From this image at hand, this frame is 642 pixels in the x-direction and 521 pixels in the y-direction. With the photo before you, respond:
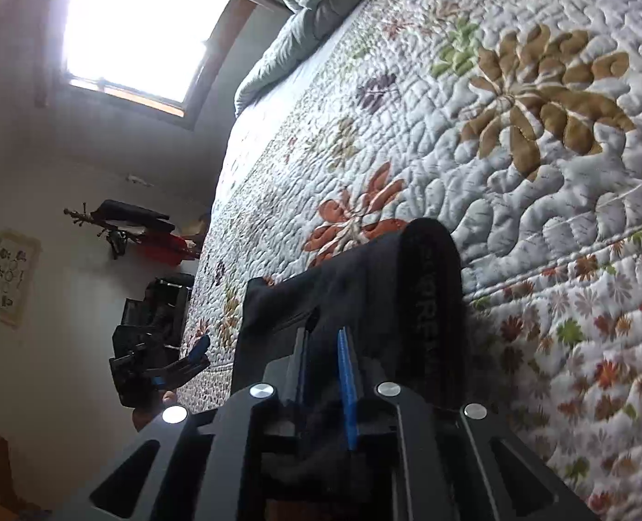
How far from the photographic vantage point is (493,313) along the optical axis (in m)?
0.130

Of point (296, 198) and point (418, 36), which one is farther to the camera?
point (296, 198)

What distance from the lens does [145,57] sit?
1594mm

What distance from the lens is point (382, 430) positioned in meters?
0.065

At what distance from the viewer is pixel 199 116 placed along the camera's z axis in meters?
2.136

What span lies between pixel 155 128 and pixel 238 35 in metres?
1.214

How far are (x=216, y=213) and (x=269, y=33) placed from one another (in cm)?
147.0

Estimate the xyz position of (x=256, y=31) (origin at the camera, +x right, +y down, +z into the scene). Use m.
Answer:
(-0.467, -1.668, 1.514)

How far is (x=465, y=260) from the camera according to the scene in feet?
0.496

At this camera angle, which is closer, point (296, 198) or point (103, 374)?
point (296, 198)

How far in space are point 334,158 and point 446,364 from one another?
0.279 m

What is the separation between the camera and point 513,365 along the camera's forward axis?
110mm

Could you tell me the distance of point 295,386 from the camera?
86mm

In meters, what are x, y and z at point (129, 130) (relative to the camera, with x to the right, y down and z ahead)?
(-1.865, -1.277, 2.071)

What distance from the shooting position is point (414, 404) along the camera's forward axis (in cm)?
6.9

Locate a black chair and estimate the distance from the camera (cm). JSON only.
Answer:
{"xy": [156, 319], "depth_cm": 193.1}

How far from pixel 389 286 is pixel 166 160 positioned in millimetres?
3034

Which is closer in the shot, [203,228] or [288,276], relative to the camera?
[288,276]

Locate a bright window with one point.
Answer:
[137,28]

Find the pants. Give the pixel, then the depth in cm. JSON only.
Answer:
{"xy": [368, 282], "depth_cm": 16.6}
